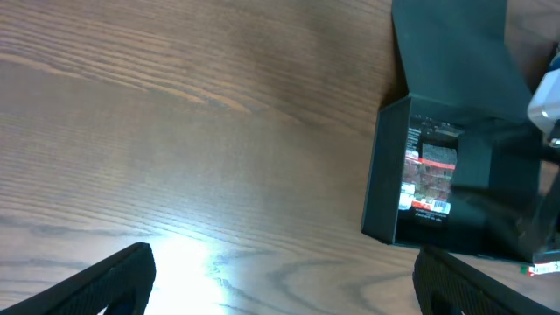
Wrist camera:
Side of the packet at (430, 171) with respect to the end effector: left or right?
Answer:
Right
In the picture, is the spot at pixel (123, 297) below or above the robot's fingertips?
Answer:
Below
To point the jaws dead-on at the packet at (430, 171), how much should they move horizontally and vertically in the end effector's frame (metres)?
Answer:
Right 0.214 metres / down 0.127 metres
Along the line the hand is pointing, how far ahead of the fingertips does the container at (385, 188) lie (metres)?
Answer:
0.242 metres
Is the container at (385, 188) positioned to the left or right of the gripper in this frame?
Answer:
Right
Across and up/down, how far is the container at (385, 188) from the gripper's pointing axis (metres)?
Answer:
Right 0.134 metres / down 0.126 metres
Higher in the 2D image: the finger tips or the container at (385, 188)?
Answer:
The container at (385, 188)
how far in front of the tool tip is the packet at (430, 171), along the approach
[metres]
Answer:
0.289 metres
